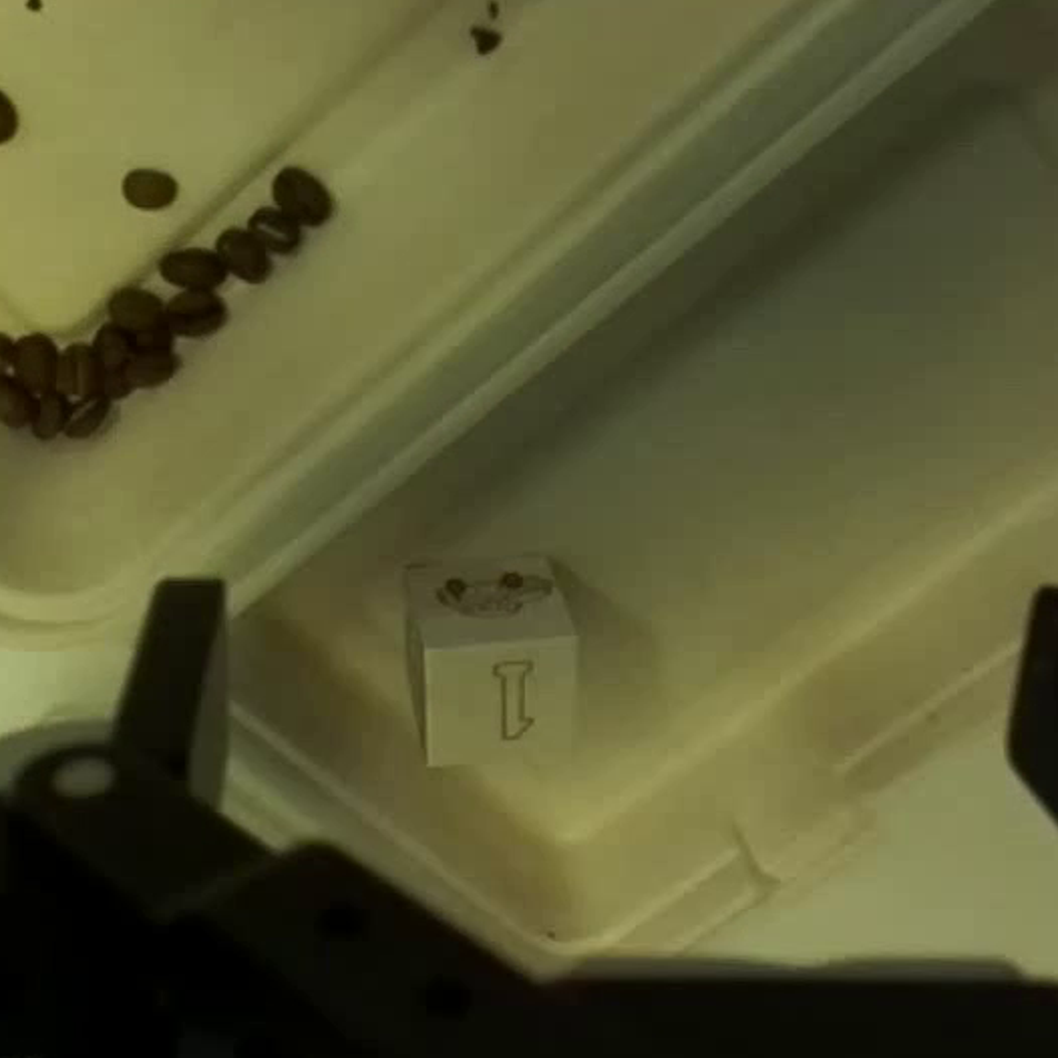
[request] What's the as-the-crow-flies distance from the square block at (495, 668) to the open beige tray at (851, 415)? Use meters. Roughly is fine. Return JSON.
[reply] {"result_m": 0.09}
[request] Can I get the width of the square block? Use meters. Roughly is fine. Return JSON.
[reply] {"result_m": 0.03}
